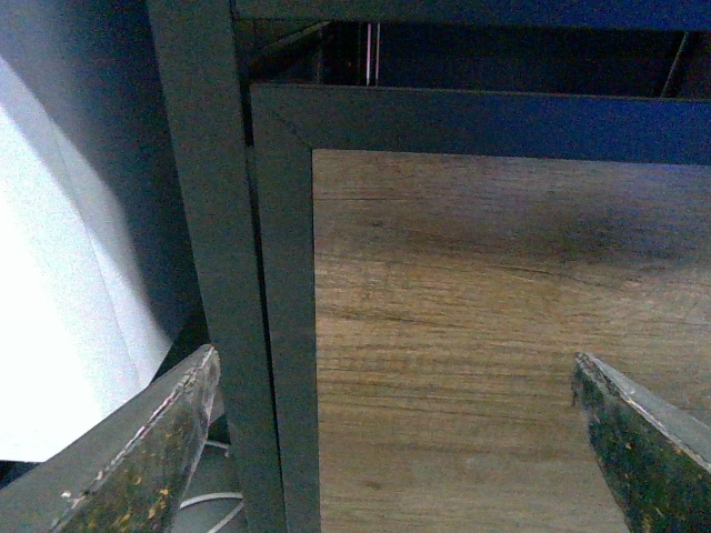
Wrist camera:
Question: What side-to-side motion aligns the claw with the upright post near (206, 167)? Use a full sentence.
Answer: Centering the tool tip on the upright post near (206, 167) calls for a sideways translation of 8.0 cm to the left.

Question: The upright post near (206, 167): still ahead of the fingertips after they advance 20 cm in the direction they face?
Answer: no

